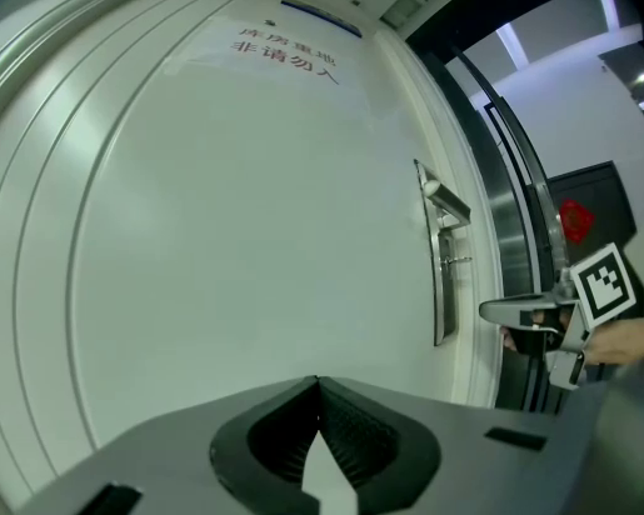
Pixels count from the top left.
As for the plate located at 443,273 and the surface at 452,233, the farther away is the surface at 452,233.
The camera sees the surface at 328,241 at a depth of 19.8 centimetres.
From the viewpoint of this photo, the surface at 159,191 is 13.1 centimetres away.
Of the surface at 154,243 and the surface at 349,166, the more distant from the viewpoint is the surface at 349,166.
The 3D distance between the plate located at 443,273 and the surface at 159,191 comes to 38.3 centimetres.
